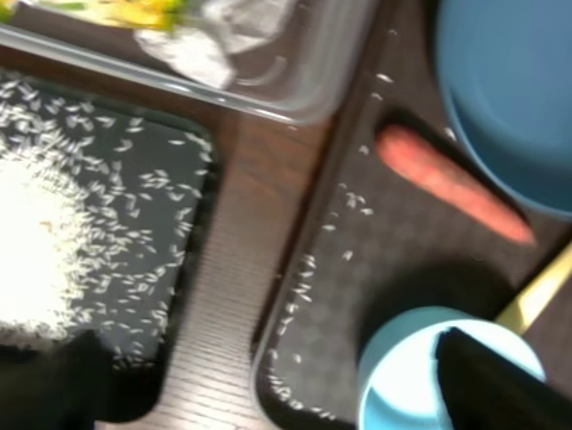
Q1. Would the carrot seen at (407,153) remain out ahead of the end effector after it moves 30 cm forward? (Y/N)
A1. N

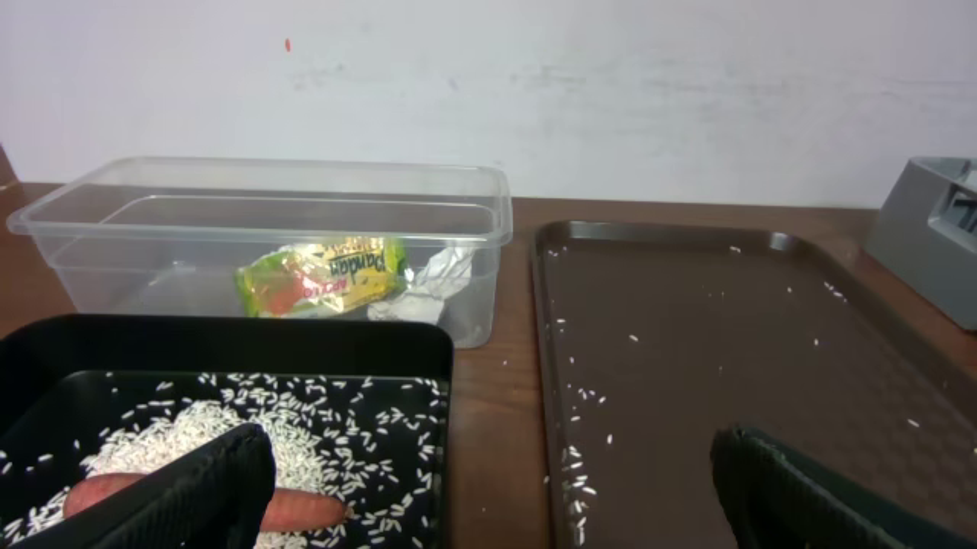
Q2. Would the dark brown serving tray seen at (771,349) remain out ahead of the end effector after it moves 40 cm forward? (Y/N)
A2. N

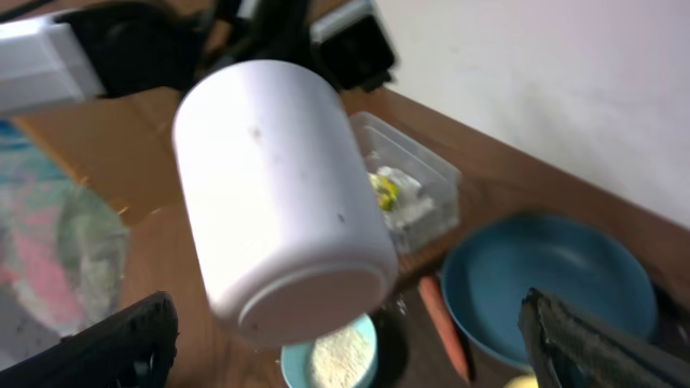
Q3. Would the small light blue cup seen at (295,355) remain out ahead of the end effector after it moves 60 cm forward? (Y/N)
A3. N

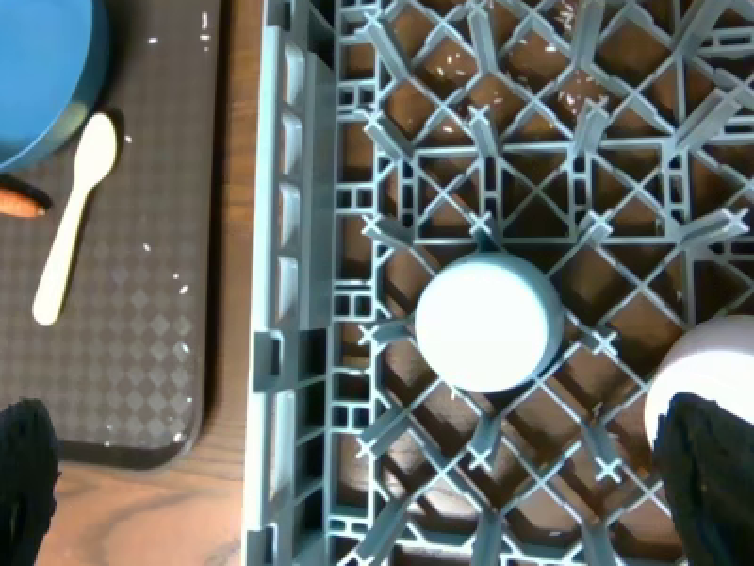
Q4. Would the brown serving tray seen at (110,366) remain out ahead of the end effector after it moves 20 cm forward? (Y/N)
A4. Y

